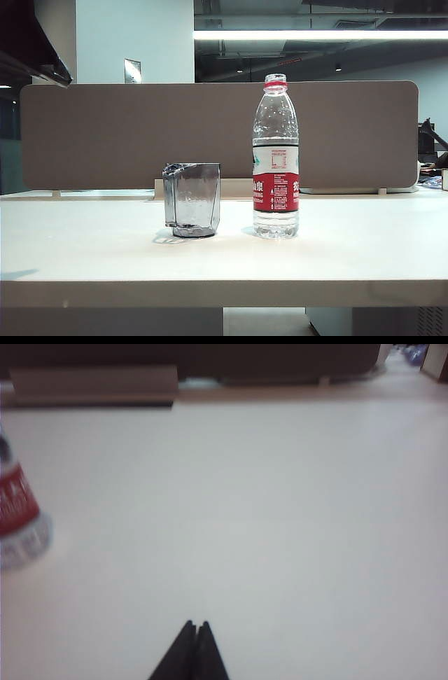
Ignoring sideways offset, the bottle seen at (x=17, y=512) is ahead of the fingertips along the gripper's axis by 6.4 inches.
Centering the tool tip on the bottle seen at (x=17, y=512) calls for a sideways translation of 6.8 inches to the left.
